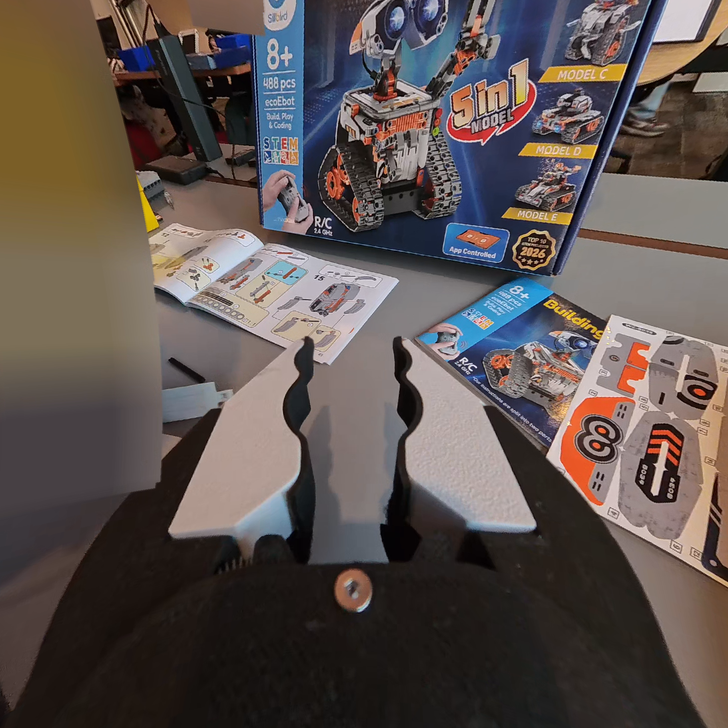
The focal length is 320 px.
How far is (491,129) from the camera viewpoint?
24.6 centimetres

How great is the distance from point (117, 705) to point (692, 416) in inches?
10.99

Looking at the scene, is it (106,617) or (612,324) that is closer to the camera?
(106,617)

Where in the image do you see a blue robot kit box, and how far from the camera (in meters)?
[431,128], 0.264 meters

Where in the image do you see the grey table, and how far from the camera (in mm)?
(348,397), 235 mm

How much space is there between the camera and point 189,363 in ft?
0.904

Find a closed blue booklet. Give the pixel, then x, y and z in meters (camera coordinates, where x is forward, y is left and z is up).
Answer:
[515,356], at (0.242, -0.112, 0.006)

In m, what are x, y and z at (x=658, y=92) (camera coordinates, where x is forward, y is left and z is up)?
(2.194, -1.954, 1.807)

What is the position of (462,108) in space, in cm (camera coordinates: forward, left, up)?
(25.0, -7.5, 19.6)

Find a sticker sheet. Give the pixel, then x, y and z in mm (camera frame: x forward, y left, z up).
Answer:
(660, 431), at (194, -175, -40)

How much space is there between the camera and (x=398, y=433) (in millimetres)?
213

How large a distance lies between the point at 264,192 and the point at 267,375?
0.333m

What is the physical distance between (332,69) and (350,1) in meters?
0.043

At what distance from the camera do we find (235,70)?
1703 mm

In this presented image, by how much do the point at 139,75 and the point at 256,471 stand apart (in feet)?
10.050

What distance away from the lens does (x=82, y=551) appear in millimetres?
182

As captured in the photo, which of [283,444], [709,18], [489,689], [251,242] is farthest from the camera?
[251,242]

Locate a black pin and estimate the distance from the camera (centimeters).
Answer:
[184, 368], 26.7 centimeters

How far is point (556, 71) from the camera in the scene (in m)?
0.219

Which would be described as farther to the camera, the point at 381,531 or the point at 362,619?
the point at 381,531

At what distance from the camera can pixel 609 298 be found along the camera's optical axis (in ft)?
0.906

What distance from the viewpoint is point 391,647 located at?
0.044 metres
